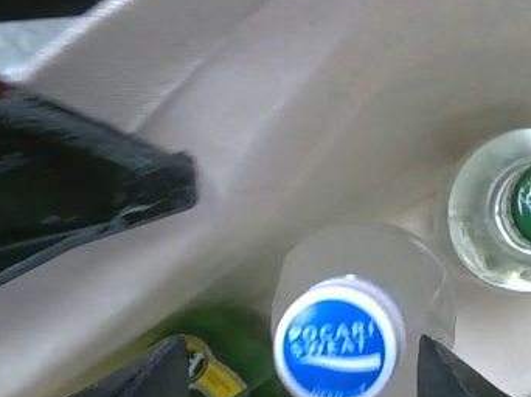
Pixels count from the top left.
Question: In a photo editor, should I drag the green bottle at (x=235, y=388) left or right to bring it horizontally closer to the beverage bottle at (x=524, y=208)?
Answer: Right.

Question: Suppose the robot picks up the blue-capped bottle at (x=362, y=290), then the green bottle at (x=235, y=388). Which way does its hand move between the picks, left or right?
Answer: Left.

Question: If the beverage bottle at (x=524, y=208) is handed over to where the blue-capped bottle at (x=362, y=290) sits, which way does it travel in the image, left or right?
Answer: Left.

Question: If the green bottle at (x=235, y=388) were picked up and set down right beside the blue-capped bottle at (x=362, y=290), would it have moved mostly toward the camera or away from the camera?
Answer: Toward the camera.

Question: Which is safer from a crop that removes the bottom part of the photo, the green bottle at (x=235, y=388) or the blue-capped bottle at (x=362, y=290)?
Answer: The blue-capped bottle.

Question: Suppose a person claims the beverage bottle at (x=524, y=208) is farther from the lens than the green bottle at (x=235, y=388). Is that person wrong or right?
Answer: Wrong.

